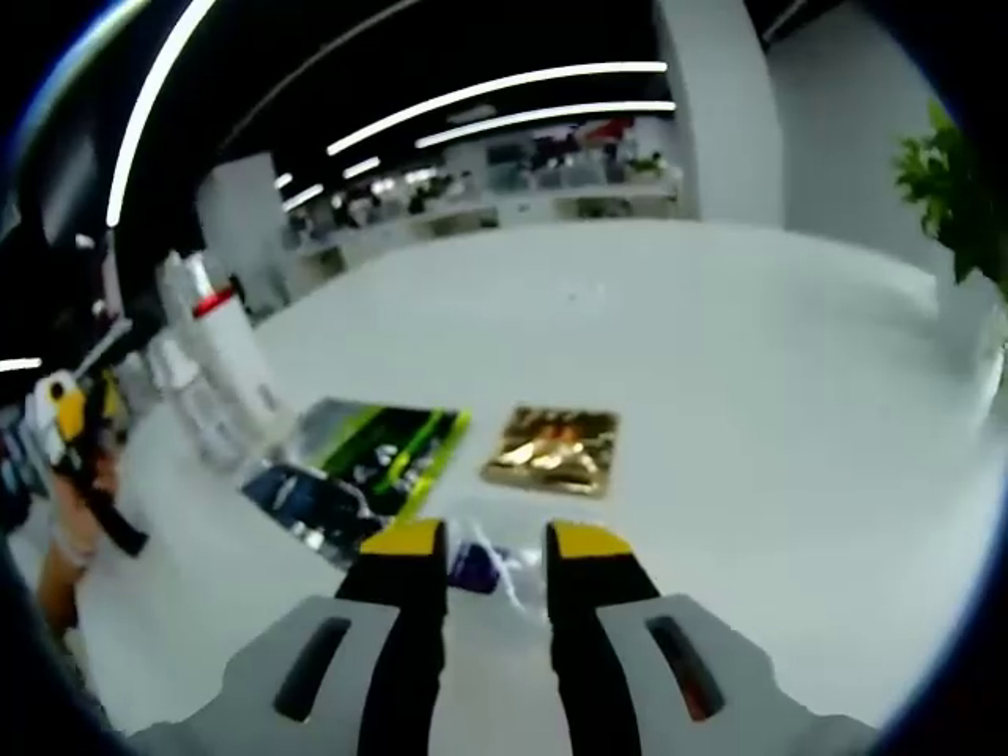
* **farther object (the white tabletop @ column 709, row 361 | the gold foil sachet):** white tabletop
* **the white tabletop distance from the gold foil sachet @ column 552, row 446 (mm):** 140
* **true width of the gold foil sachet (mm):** 63
